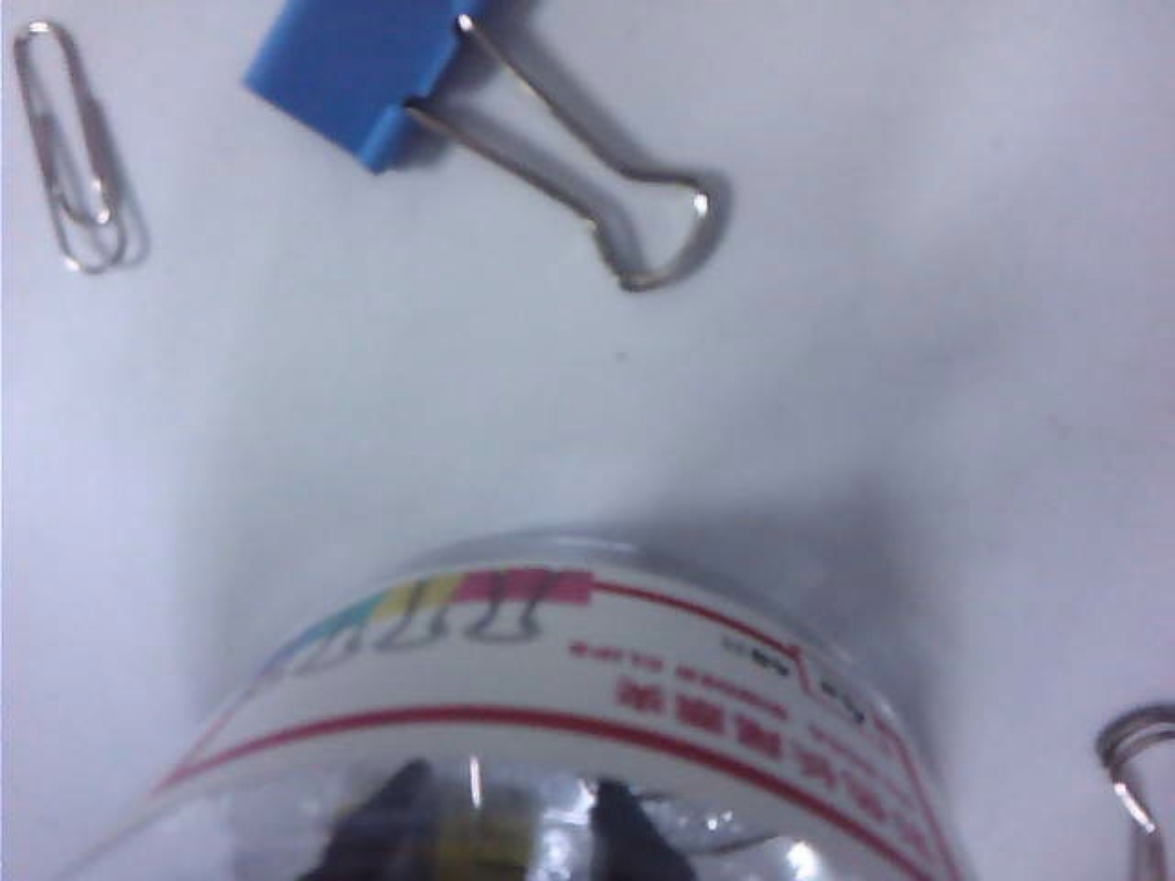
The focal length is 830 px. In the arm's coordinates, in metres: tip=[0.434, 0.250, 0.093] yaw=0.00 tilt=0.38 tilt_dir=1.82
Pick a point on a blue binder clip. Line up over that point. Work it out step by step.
Blue binder clip: at (353, 68)
Spot straight below the gripper: (520, 762)
Offset right in the picture ≈ -0.017 m
Offset up in the picture ≈ 0.075 m
Picture right, in the arm's axes = (cos(yaw), sin(yaw)) = (cos(0.00), sin(0.00)) = (1.000, 0.000)
Picture up, in the arm's axes = (-sin(yaw), cos(yaw)) = (0.000, 1.000)
Move = offset right × picture right + offset up × picture up = -0.017 × (1.000, 0.000) + 0.075 × (0.000, 1.000) = (-0.017, 0.075) m
Target = tip + move = (0.434, 0.250) + (-0.017, 0.075) = (0.417, 0.325) m
Distance to move = √((-0.017)² + 0.075²) = 0.077 m
Lined up to begin with (within 0.02 m)? 0.077 ≥ 0.02, so no
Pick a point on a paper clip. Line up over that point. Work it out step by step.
Paper clip: at (55, 156)
Spot straight below the gripper: (520, 762)
Offset right in the picture ≈ -0.056 m
Offset up in the picture ≈ 0.068 m
Picture right, in the arm's axes = (cos(yaw), sin(yaw)) = (cos(0.00), sin(0.00)) = (1.000, 0.000)
Picture up, in the arm's axes = (-sin(yaw), cos(yaw)) = (0.000, 1.000)
Move = offset right × picture right + offset up × picture up = -0.056 × (1.000, 0.000) + 0.068 × (0.000, 1.000) = (-0.056, 0.068) m
Target = tip + move = (0.434, 0.250) + (-0.056, 0.068) = (0.378, 0.318) m
Distance to move = √((-0.056)² + 0.068²) = 0.088 m
Lined up to begin with (within 0.02 m)? 0.088 ≥ 0.02, so no
